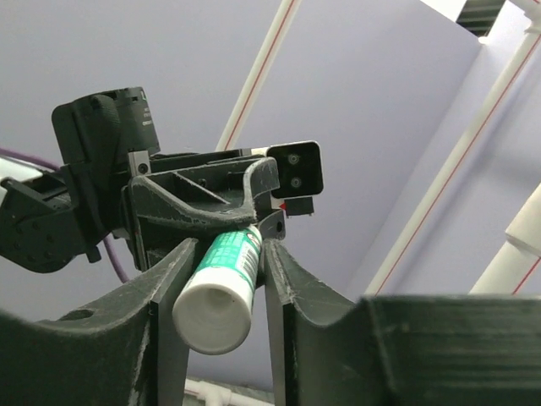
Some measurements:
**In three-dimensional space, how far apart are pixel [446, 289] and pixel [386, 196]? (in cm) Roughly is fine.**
23 cm

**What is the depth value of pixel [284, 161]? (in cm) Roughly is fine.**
28 cm

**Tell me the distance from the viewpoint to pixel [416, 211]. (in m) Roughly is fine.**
0.70 m

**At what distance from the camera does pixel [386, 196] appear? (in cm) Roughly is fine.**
80 cm

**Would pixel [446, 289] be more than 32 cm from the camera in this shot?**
yes

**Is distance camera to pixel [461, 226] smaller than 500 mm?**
no

